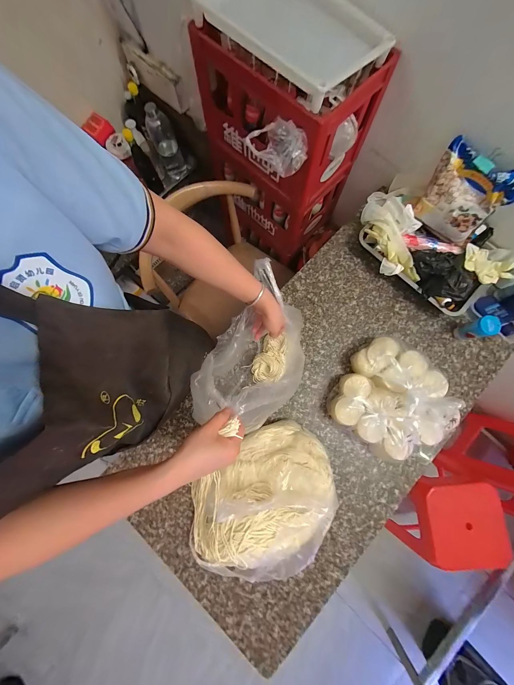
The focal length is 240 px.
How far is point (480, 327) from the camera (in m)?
0.60
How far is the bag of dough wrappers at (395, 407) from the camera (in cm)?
56.2
